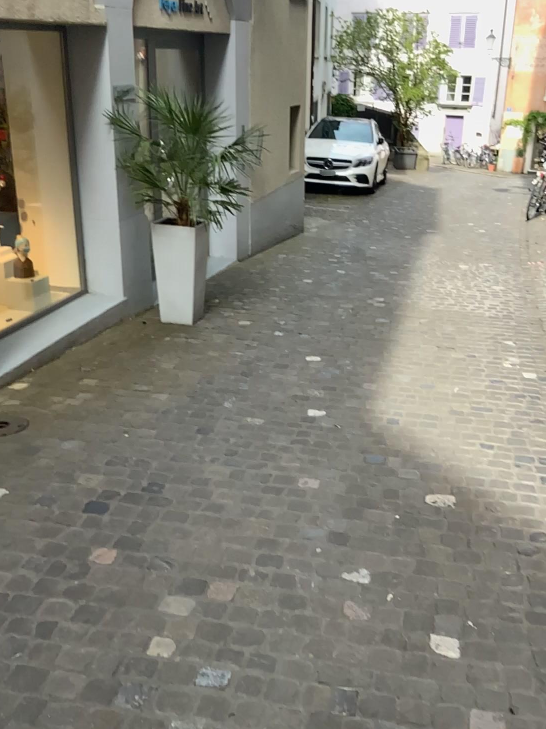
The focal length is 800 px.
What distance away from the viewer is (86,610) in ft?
8.41

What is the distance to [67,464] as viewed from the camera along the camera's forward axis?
3551 mm

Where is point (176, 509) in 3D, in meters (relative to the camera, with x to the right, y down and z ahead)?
(-0.38, 0.57, 3.20)

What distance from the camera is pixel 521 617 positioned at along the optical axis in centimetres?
259

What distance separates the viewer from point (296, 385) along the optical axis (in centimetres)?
463

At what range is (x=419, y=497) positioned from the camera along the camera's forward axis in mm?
3373

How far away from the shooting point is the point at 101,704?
2179mm

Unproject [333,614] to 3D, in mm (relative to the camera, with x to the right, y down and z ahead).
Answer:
(196, 804, 2589)

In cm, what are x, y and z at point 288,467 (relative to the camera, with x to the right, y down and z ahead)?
(7, 46, 360)

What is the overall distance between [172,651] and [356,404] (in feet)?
7.27

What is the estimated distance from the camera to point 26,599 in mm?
2611

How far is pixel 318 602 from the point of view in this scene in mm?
2644

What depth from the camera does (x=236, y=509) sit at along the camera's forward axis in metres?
3.22

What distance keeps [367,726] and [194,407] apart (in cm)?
233

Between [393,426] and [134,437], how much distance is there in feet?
4.27

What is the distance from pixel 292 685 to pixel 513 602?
86cm
